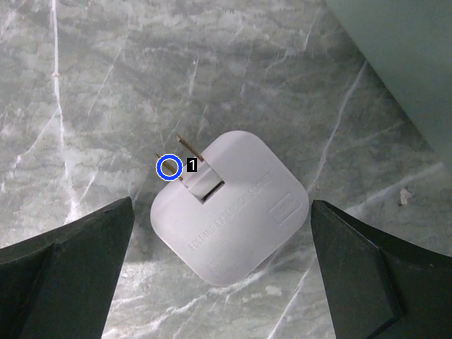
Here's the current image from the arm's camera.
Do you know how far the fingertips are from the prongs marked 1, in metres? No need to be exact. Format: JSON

{"result_m": 0.03}

